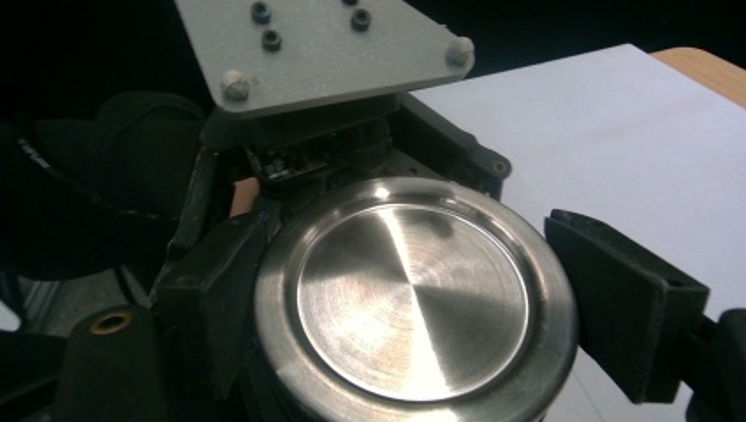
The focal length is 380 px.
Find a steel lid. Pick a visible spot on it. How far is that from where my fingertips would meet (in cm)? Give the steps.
Where the fingertips would meet: pixel (402, 232), depth ≈ 11.2 cm
Steel lid: pixel (410, 298), depth ≈ 7.8 cm
Ahead = object depth − fingertip depth = 7.8 − 11.2 = -3.4 cm
Right of the fingertips ≈ -0.1 cm
Down from the fingertips ≈ 1.1 cm
Total distance = √(ahead² + right² + down²) = √((-3.4)² + (-0.1)² + 1.1²) = 3.6 cm
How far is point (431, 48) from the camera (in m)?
0.088
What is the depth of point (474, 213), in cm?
8.8
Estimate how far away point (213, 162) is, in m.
0.126
